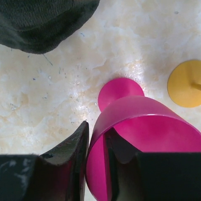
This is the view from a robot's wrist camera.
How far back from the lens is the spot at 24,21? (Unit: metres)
0.155
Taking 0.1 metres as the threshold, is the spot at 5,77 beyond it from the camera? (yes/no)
Yes
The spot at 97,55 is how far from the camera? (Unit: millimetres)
252
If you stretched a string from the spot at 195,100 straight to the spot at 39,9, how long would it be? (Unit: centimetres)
25.3
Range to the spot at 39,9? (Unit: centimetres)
14.8
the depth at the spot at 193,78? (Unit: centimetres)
25.4
